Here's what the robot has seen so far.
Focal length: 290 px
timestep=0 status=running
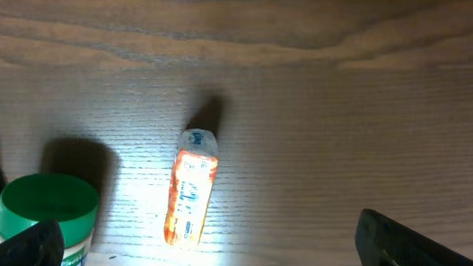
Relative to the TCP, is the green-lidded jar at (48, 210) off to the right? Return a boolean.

false

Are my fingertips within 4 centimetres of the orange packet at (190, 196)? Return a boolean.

false

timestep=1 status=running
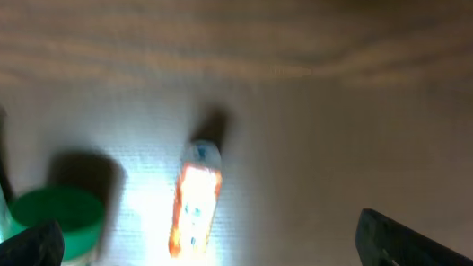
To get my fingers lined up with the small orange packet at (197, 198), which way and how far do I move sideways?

left 0.4 centimetres

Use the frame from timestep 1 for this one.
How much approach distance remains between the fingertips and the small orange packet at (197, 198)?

approximately 8.5 centimetres

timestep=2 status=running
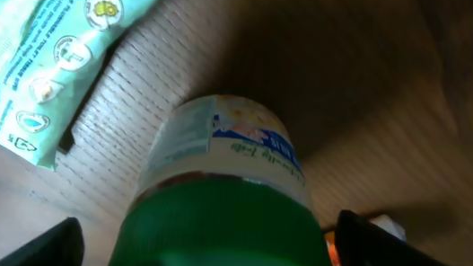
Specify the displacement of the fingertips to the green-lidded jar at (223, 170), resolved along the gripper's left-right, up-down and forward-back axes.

right 0.6 centimetres; up 2.8 centimetres; back 0.2 centimetres

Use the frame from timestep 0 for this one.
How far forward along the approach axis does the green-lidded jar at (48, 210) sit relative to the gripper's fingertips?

approximately 8.6 centimetres

